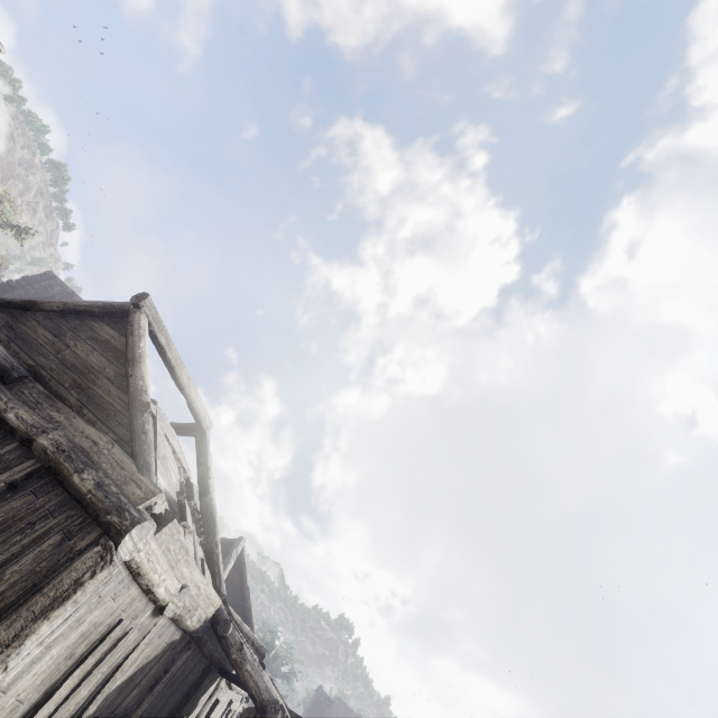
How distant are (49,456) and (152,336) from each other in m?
4.20

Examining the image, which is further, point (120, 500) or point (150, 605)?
point (150, 605)

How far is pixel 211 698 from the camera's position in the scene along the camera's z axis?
1077 centimetres

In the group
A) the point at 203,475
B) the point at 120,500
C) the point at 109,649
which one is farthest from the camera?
the point at 203,475

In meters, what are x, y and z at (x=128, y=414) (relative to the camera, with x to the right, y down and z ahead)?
(-4.26, 1.03, 6.63)

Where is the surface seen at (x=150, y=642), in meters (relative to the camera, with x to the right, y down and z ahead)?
(-3.87, 5.27, 6.68)

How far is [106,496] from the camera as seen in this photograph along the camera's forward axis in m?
5.27

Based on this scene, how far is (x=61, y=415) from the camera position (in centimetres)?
641

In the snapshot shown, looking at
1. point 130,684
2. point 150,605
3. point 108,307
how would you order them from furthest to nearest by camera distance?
1. point 108,307
2. point 130,684
3. point 150,605

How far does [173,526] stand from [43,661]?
1985 mm

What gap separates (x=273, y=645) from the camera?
124ft

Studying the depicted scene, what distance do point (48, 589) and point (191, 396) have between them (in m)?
6.88

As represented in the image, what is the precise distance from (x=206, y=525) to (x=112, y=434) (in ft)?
14.9

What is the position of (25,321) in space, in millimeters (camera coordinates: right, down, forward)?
(-7757, -873, 8344)

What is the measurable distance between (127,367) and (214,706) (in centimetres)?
1210

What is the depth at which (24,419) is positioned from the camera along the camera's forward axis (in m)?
6.10

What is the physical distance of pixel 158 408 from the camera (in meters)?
7.08

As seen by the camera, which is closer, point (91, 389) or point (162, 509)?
point (162, 509)

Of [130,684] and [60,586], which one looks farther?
[130,684]

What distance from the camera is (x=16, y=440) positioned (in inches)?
232

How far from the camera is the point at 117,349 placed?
25.6 feet

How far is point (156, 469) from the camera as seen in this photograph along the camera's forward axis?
19.6ft

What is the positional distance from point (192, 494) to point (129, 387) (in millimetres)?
2546
